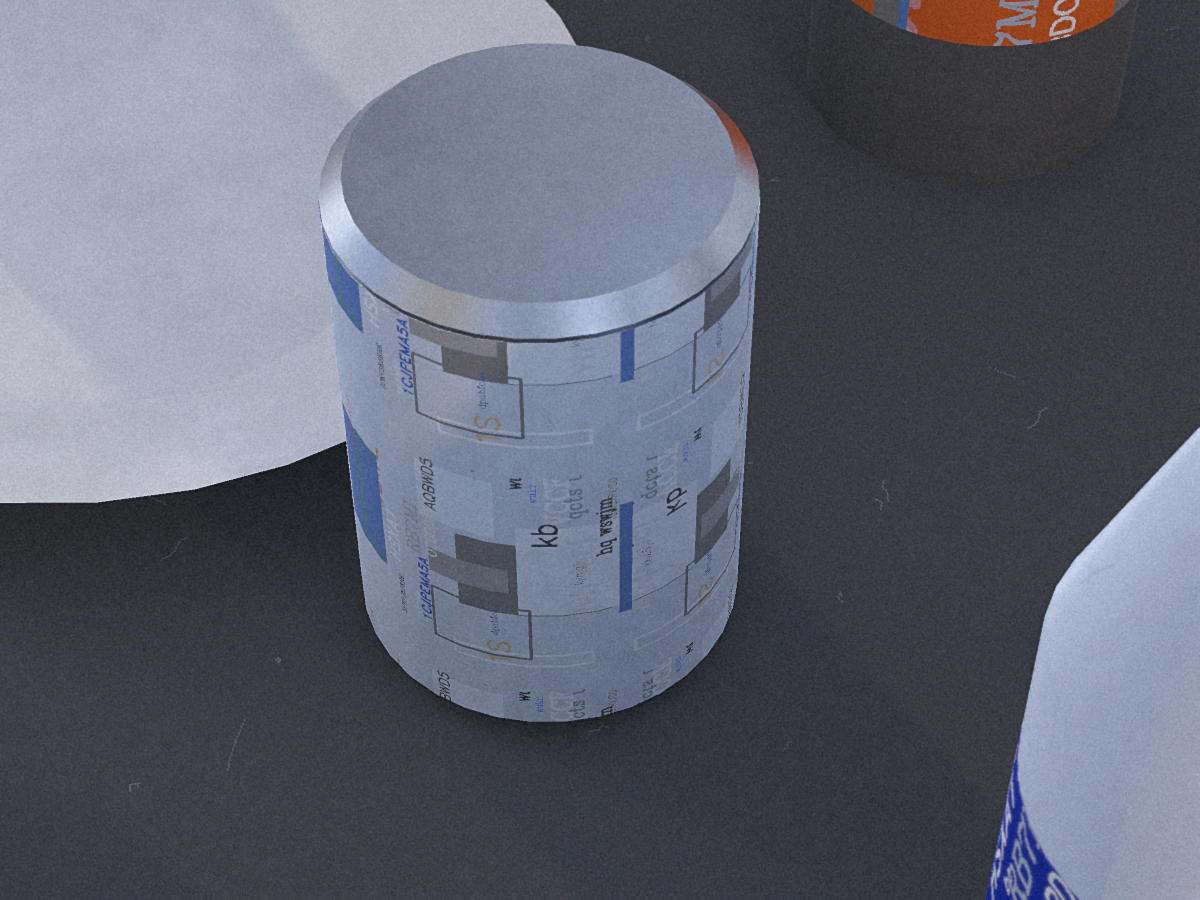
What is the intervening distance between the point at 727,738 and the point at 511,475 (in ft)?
0.27

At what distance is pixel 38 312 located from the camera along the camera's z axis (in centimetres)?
53.6

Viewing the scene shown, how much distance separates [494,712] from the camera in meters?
0.46

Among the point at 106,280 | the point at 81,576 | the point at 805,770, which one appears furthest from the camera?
the point at 106,280

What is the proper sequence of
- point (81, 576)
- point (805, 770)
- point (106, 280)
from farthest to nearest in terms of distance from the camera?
point (106, 280) > point (81, 576) > point (805, 770)

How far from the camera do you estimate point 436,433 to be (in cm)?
40.7

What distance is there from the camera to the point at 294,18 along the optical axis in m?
0.60

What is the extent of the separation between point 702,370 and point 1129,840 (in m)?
0.14

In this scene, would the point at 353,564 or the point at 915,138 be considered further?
the point at 915,138

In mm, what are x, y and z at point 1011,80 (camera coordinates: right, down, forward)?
(92, -83, 549)

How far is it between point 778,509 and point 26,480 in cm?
15.1

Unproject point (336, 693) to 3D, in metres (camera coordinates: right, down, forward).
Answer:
(-0.051, 0.047, 0.470)

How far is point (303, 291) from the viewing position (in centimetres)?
54.1

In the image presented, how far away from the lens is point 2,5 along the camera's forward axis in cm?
60.1

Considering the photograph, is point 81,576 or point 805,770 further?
point 81,576

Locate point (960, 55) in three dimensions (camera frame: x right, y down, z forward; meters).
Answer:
(0.080, -0.088, 0.544)

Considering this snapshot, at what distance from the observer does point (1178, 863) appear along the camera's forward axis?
0.28 metres

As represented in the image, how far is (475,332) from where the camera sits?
386 mm

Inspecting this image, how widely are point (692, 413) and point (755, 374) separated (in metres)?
0.12

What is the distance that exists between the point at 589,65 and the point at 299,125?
0.17 meters

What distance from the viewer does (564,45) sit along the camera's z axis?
1.408 feet

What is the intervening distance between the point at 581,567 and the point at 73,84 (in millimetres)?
232
